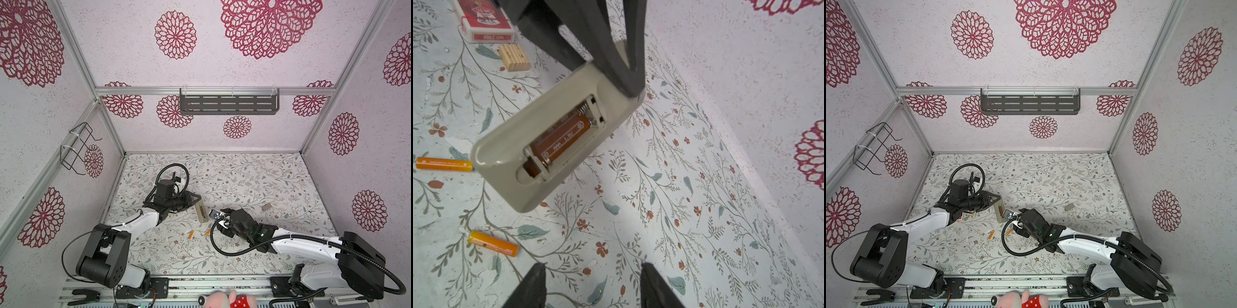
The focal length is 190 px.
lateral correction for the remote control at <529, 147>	left
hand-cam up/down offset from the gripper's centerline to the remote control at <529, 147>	5.0 cm up
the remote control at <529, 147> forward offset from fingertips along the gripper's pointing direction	3.2 cm
